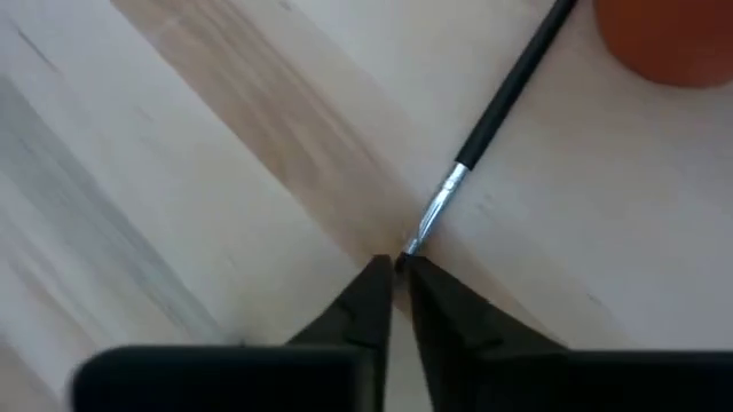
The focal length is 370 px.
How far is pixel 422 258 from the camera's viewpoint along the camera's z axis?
9.8cm

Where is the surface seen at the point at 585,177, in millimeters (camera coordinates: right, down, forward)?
(55, -7, 94)

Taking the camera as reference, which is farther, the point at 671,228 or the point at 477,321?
the point at 671,228

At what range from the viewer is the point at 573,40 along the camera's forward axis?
95mm

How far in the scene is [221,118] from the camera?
0.103 meters

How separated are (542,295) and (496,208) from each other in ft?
0.080

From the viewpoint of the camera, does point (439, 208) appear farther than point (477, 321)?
Yes

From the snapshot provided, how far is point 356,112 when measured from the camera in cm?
10.0

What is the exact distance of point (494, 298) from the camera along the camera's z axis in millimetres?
94

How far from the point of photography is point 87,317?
0.104 m

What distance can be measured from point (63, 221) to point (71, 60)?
0.047 metres

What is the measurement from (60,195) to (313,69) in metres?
0.081

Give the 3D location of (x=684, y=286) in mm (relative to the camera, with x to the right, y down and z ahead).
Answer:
(78, 20, 90)

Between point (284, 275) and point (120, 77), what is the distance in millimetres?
74

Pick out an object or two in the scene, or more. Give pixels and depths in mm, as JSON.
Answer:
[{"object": "paintbrush", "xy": [487, 124], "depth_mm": 96}]

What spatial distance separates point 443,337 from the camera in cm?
7.5

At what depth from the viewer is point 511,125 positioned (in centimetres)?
9.6
